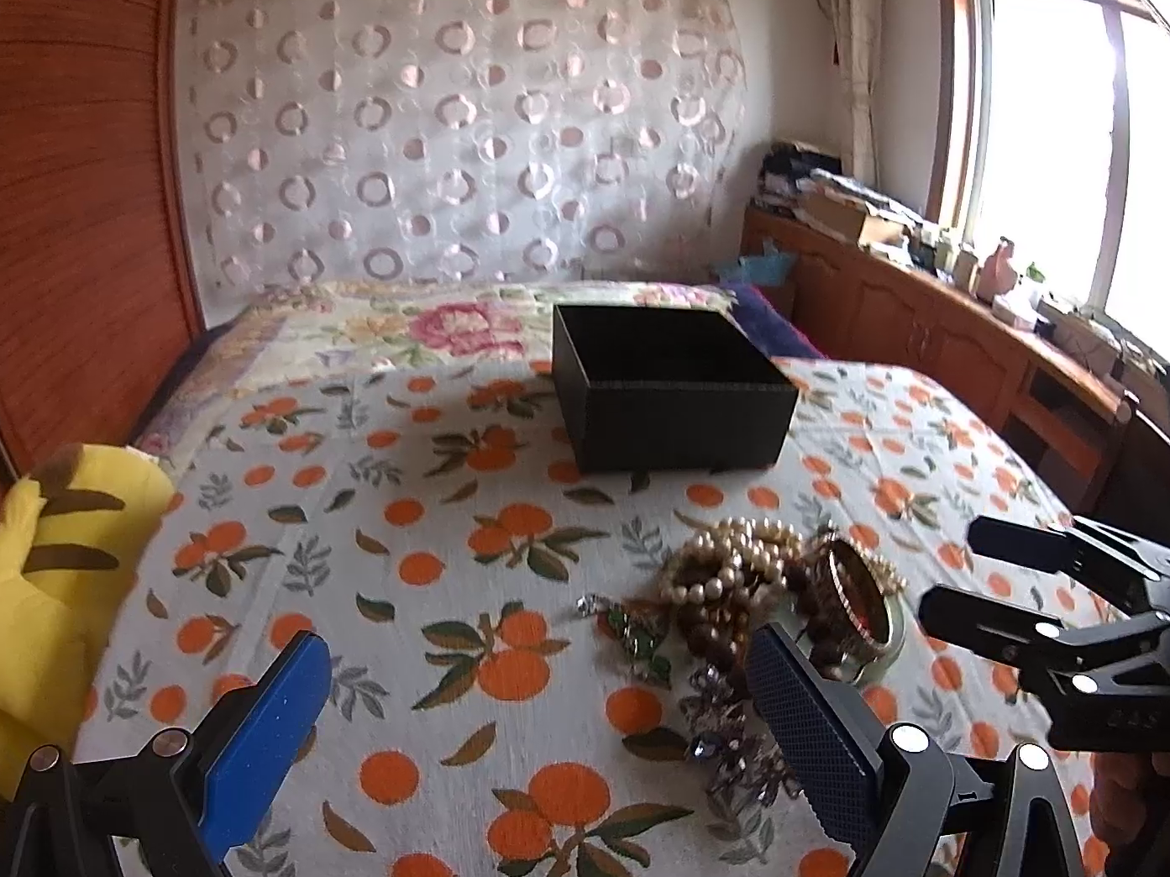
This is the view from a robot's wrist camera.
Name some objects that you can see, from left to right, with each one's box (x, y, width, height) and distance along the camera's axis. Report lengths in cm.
- floral bedspread: [136, 281, 596, 190], 108.8 cm
- black open box: [553, 304, 244, 168], 25.3 cm
- wooden cabinet: [792, 253, 65, 99], 161.4 cm
- wooden cabinet: [845, 276, 85, 93], 131.7 cm

